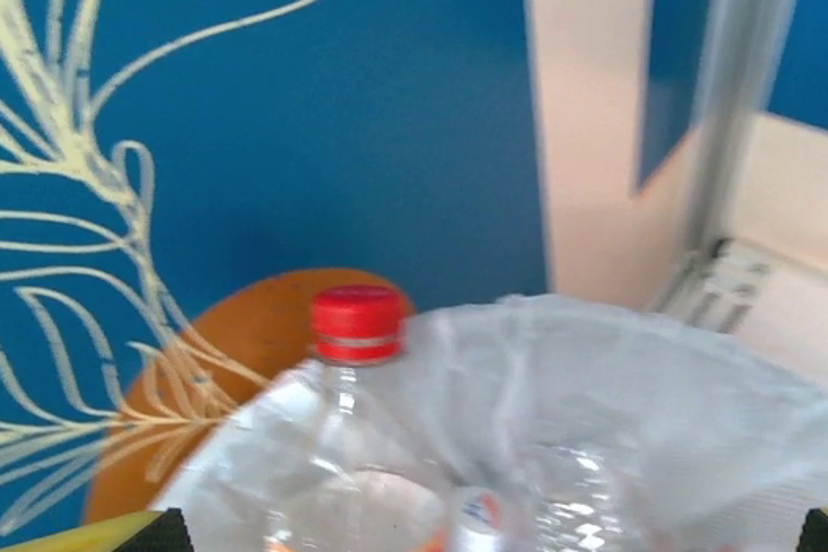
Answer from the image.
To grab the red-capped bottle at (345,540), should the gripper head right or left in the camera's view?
Left.

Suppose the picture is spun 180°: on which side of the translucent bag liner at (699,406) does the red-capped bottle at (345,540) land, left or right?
Right.

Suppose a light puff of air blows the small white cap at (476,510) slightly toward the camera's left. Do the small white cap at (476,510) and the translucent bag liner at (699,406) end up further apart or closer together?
Further apart.

